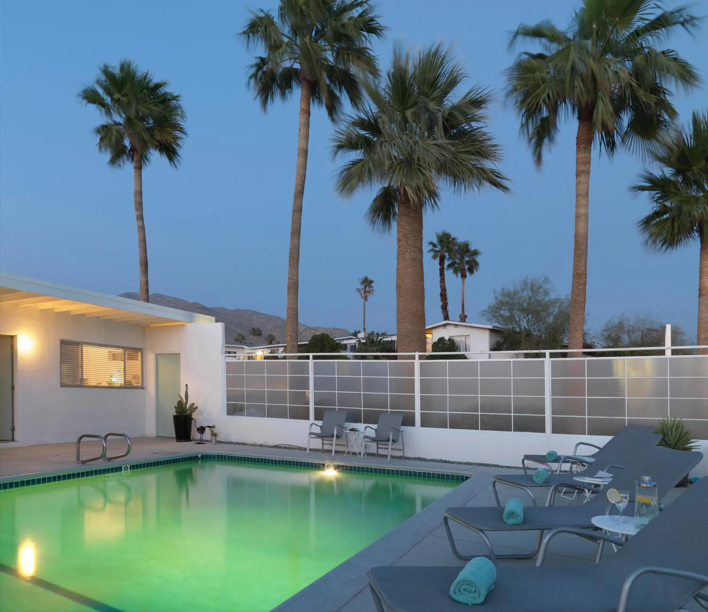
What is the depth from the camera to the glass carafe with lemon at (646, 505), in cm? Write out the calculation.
Edge pixels: (643, 476), (640, 529)
Real span across the view ~ 29.3 cm
Span in pixels = sqrt((643 - 640)**2 + (529 - 476)**2) = 53 px
Focal length ~ 620 px
Depth = focal length * real span / span in pixels = 620 * 29.3 / 53 = 342.8 cm
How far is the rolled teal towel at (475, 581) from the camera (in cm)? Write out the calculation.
Edge pixels: (490, 560), (459, 602)
Real span across the view ~ 21.1 cm
Span in pixels = sqrt((490 - 459)**2 + (602 - 560)**2) = 52 px
Depth = focal length * real span / span in pixels = 620 * 21.1 / 52 = 251.6 cm
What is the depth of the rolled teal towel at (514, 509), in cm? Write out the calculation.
Edge pixels: (513, 498), (513, 524)
Real span across the view ~ 16.8 cm
Span in pixels = 524 - 498 = 26 px
Depth = focal length * real span / span in pixels = 620 * 16.8 / 26 = 400.6 cm
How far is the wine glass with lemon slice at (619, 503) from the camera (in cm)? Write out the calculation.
Edge pixels: (620, 490), (620, 520)
Real span across the view ~ 17.4 cm
Span in pixels = 520 - 490 = 30 px
Depth = focal length * real span / span in pixels = 620 * 17.4 / 30 = 359.6 cm
